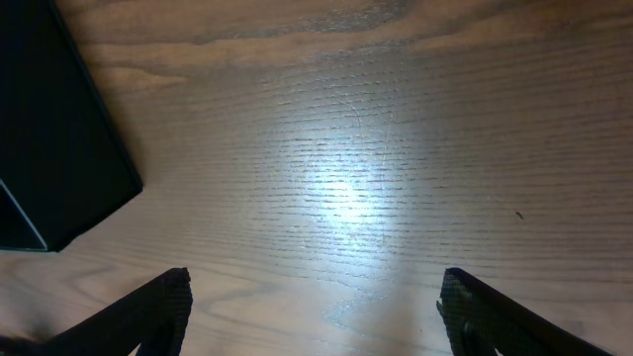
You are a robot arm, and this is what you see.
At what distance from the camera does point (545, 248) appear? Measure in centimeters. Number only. 19.1
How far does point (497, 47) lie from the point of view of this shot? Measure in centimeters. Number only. 15.2
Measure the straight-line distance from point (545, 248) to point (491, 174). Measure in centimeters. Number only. 6.0
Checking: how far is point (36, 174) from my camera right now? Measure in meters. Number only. 0.197
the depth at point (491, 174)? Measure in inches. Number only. 7.1
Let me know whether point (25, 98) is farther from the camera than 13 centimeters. yep
